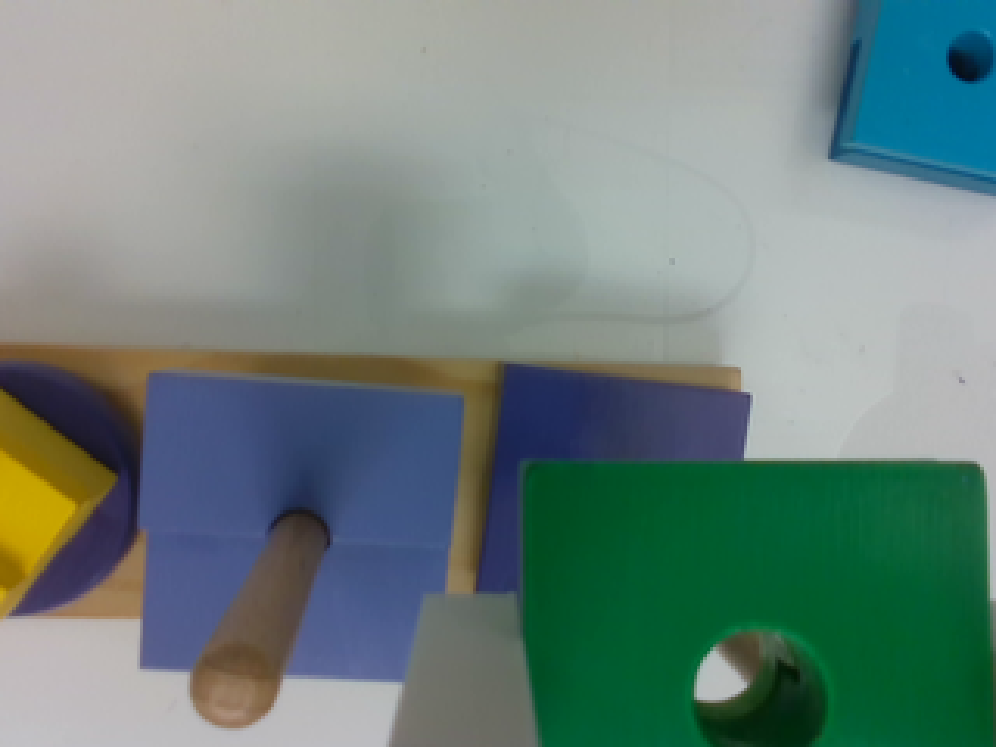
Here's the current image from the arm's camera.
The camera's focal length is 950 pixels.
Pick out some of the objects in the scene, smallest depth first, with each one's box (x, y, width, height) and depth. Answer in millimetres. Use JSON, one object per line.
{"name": "blue-purple rectangular block", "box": [140, 374, 324, 308], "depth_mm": 235}
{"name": "yellow block", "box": [0, 389, 115, 230], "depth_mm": 250}
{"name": "purple round block", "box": [0, 361, 137, 255], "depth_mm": 280}
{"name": "blue-purple rectangular block", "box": [476, 364, 274, 230], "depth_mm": 296}
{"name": "wooden peg board", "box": [0, 345, 741, 274], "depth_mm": 301}
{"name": "blue block with hole", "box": [831, 0, 165, 193], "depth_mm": 315}

